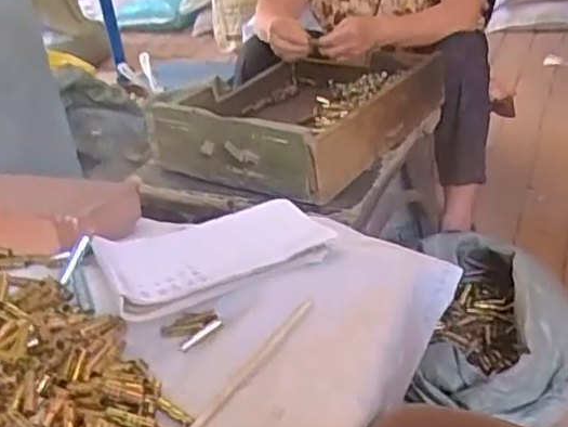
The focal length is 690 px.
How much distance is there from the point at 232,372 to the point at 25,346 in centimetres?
18.4

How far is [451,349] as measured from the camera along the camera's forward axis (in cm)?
115.0

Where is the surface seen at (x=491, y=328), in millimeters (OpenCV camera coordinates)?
(364, 202, 1190)

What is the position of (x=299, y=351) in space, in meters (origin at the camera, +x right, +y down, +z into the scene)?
(0.012, 0.107, 0.534)

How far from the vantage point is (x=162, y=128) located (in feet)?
3.716

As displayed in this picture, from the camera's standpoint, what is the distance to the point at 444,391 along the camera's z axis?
42.99 inches

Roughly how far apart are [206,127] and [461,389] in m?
0.582

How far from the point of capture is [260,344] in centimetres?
54.7

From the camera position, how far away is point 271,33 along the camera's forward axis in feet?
4.284

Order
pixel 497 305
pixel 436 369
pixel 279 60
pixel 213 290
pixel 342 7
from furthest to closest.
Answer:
pixel 342 7
pixel 279 60
pixel 497 305
pixel 436 369
pixel 213 290

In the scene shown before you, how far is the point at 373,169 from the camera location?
1111 mm

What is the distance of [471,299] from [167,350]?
0.794m

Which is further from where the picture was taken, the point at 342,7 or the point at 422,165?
the point at 342,7

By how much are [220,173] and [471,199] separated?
696 millimetres

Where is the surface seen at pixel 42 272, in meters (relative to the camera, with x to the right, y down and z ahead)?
(-0.237, 0.058, 0.685)

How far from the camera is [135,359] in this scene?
56.4 cm

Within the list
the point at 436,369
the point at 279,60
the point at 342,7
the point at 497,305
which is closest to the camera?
the point at 436,369

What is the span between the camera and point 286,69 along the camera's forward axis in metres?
1.364

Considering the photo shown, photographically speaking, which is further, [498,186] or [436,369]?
[498,186]

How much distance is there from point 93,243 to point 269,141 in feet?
1.224

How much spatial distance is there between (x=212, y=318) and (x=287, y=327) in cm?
6.8

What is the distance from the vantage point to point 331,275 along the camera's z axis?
0.596 m
